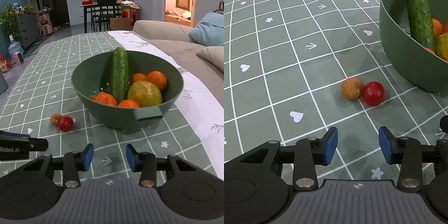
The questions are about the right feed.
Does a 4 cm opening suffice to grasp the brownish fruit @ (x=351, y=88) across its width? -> Yes.
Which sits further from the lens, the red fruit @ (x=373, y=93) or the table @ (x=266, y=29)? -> The table.
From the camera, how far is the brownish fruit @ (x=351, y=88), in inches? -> 7.8 in.
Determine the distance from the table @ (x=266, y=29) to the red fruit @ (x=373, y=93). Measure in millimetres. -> 201 mm.
